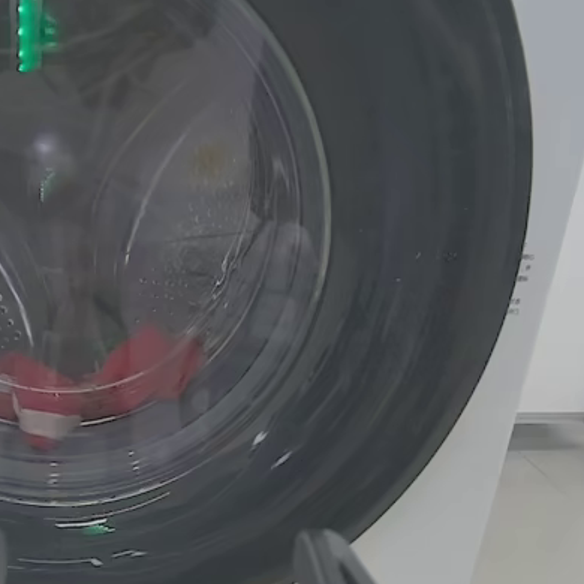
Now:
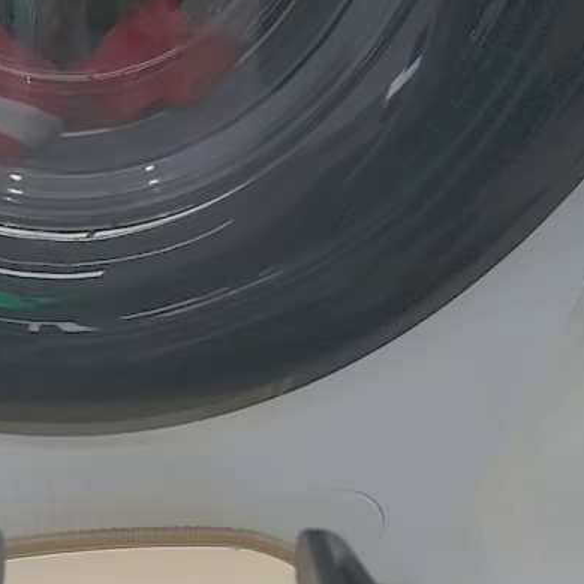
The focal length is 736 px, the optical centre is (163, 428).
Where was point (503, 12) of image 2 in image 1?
[363, 337]
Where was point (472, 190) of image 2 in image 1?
[367, 448]
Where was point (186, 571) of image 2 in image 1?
out of view
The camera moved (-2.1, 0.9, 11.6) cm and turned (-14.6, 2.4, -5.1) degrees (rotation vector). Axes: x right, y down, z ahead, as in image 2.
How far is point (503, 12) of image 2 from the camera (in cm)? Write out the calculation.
Same point in image 1: (363, 337)
Lens distortion: too large to triangulate
Depth ≈ 25.0 cm
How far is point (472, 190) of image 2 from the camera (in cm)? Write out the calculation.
Same point in image 1: (367, 448)
Lens distortion: small
With the camera's turn undone = (367, 448) rotated by (14.6, -2.4, 5.1) degrees = (344, 276)
Disparity in x = 344 − 472 = -128 px
Pixels from centre = 344 − 163 = 181 px
Depth = (focal length × move right − pixels from centre × move ahead) ÷ disparity = (736 × (-2.1) − 181 × 11.6) ÷ (-128) = (-1545.6 − 2099.6) ÷ (-128) = -3645.2 ÷ (-128) = 28.5 cm
